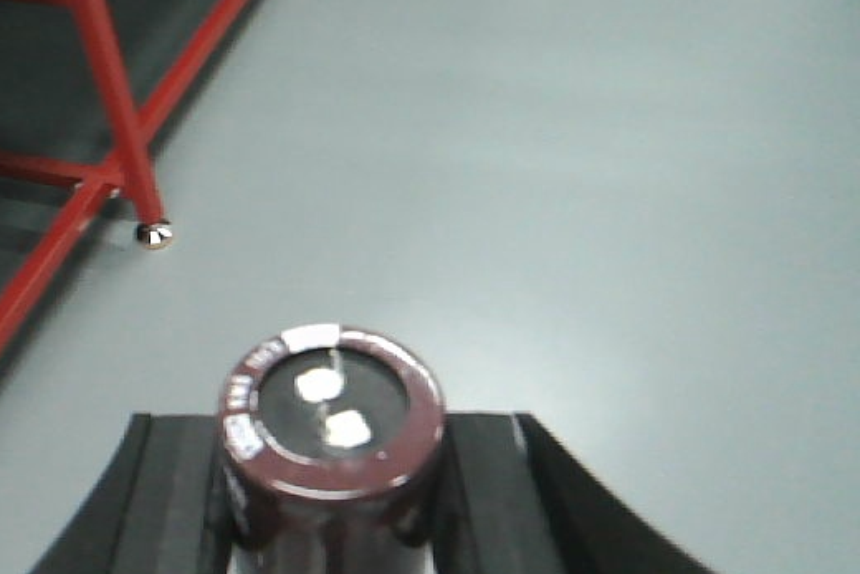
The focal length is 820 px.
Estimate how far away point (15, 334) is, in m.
1.475
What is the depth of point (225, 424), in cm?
11.6
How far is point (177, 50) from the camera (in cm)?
203.7
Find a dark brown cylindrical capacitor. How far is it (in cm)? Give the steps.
Pixel: (333, 510)
Endpoints: (225, 493), (432, 493)
Apparent size = 432 − 225 = 207 px
Real size ≈ 2.9 cm
Depth = focal length × real size / apparent size = 820 × 2.9 / 207 = 11.5 cm
